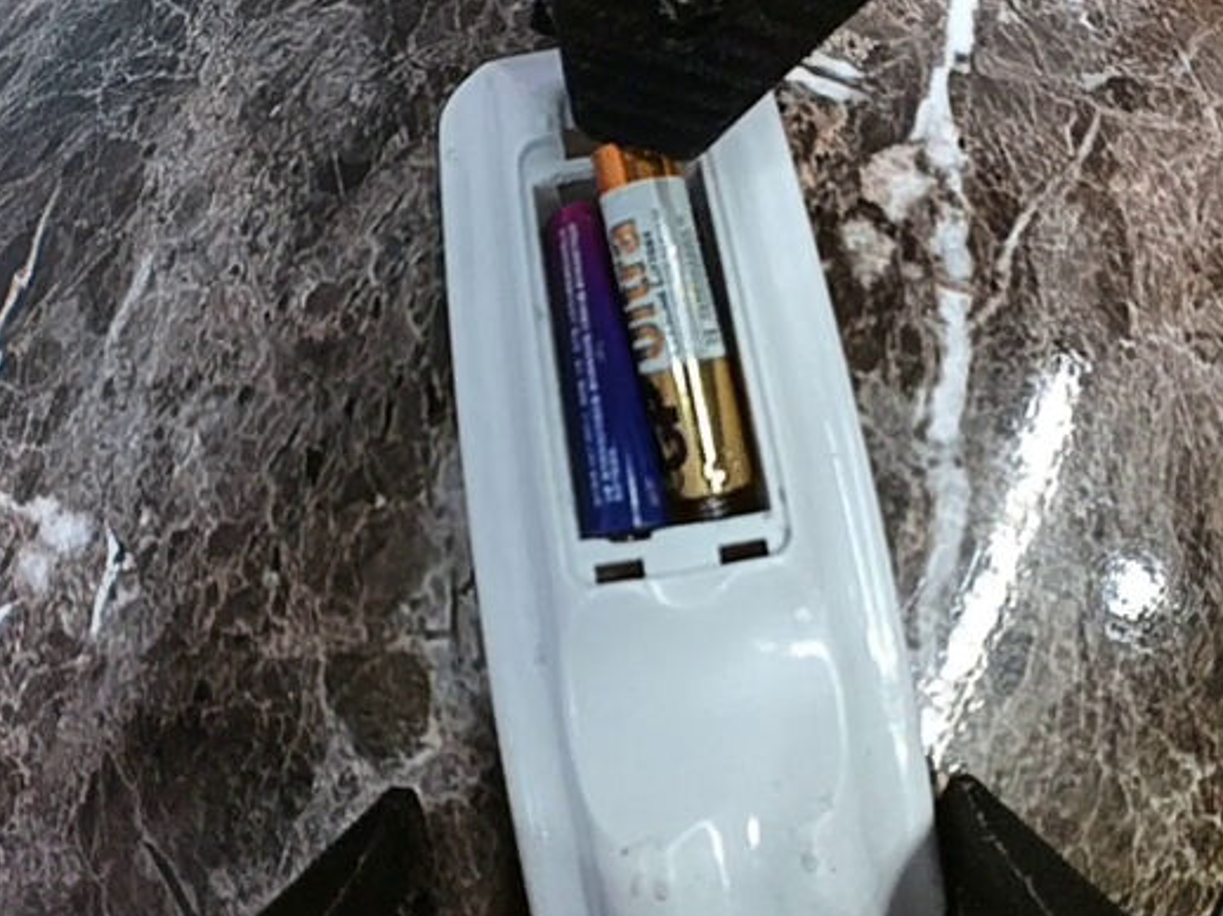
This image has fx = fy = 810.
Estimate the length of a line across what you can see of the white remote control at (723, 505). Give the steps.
True size ≈ 4.6 cm
Opposite edges: (473, 551), (872, 478)
Apparent size = √((872 − 473)² + (551 − 478)²) = 406 px
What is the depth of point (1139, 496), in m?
0.107
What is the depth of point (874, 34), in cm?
13.1
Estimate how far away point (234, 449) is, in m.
0.111
